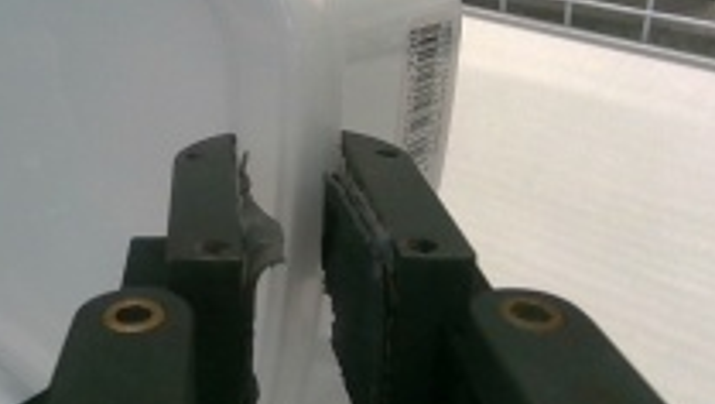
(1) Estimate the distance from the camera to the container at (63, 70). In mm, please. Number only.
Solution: 151
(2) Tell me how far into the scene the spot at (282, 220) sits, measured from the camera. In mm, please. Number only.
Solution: 116
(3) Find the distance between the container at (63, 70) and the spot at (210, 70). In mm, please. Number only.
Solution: 49
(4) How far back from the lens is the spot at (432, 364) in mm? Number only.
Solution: 81
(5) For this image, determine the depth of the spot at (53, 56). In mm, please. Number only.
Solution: 150
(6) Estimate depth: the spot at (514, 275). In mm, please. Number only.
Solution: 452
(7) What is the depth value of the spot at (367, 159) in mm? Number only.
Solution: 102
